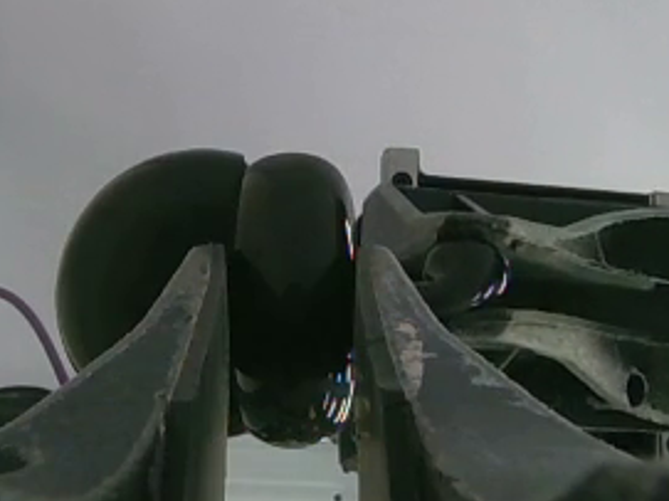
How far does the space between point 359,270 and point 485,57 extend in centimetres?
68.1

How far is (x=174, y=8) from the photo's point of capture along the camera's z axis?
2.397ft

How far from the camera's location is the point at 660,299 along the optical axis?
10.10 inches

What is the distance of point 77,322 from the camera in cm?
16.6

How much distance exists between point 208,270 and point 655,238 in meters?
0.158

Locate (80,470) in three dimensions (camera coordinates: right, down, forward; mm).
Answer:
(-19, 16, 72)

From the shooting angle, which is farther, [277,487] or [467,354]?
[277,487]

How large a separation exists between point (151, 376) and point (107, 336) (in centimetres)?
7.2

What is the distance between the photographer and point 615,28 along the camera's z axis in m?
0.782

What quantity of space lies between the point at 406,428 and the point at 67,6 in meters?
0.700

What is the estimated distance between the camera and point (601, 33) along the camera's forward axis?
78.3 cm

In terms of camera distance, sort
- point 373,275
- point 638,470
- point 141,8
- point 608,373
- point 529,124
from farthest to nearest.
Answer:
point 529,124, point 141,8, point 608,373, point 373,275, point 638,470

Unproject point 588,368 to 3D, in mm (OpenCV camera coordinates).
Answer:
(57, 26, 223)

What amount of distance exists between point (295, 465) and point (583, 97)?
1.357 feet

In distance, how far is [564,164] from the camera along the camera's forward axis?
2.794 feet

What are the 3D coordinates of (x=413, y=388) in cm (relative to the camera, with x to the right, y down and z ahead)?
(0.7, 1.3, 9.3)

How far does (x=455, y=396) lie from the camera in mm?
91

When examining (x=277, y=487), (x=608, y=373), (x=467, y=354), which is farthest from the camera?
(x=277, y=487)

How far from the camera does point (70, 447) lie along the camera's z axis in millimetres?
78

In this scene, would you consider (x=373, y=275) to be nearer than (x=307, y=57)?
Yes

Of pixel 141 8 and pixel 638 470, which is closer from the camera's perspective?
pixel 638 470

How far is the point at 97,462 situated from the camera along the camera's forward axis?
0.074m

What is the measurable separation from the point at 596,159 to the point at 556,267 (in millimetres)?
670
